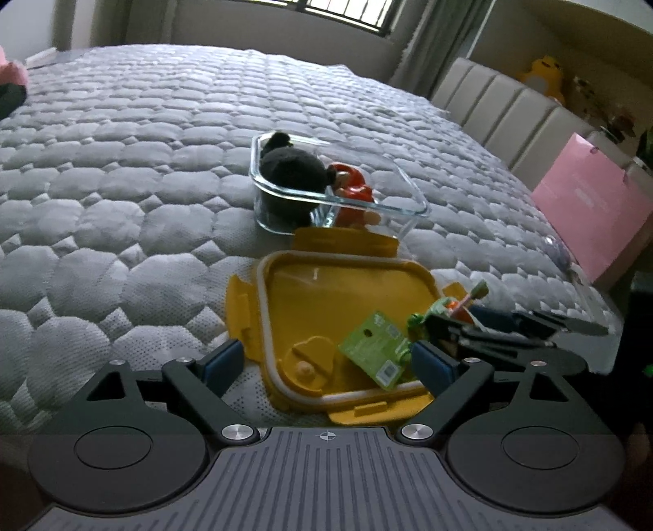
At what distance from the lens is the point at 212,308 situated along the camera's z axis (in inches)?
8.25

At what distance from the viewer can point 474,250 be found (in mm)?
391

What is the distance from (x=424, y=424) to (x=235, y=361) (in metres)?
0.09

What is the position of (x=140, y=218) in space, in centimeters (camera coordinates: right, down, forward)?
(-17.5, -4.8, 24.6)

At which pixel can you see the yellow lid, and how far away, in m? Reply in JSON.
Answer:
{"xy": [326, 294], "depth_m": 0.252}

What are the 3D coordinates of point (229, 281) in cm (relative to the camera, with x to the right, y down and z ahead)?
(-7.1, 0.9, 21.6)

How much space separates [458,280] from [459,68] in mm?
1438

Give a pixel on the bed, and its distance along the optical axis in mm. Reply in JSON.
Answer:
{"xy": [122, 172], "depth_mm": 281}

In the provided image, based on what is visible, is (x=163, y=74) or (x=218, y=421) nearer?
(x=218, y=421)

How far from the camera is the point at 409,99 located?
3.830ft

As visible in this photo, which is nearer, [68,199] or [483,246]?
[68,199]

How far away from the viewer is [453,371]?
0.342ft

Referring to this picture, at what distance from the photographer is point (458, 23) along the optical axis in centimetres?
153.8

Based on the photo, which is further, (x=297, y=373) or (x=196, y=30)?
(x=196, y=30)

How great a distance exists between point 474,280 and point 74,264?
415 millimetres

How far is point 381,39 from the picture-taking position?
1715mm

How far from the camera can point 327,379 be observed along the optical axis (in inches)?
7.79

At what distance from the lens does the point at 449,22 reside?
152.9 centimetres

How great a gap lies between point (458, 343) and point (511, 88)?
125.4cm
